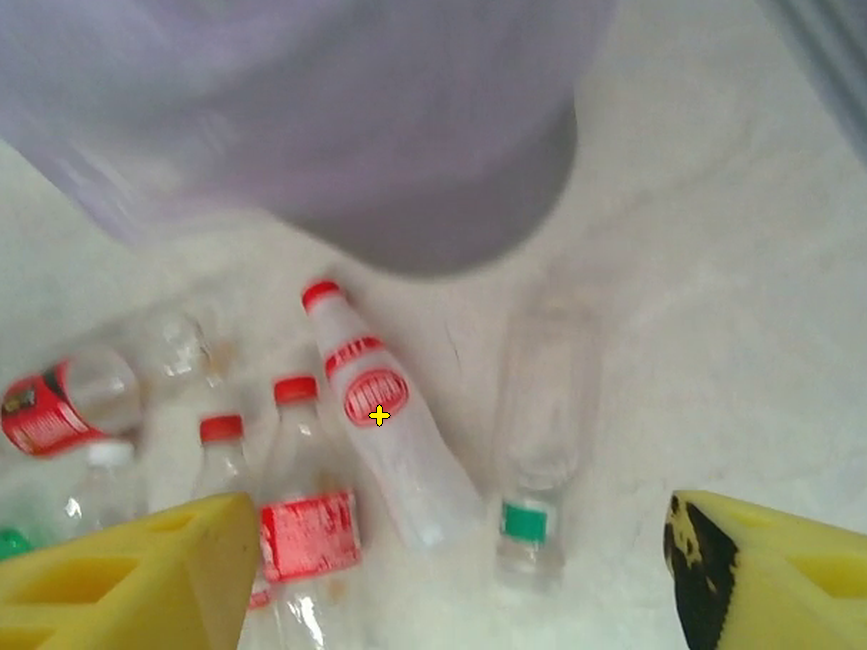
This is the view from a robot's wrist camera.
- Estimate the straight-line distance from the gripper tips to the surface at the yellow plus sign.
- Approximately 26.4 cm.
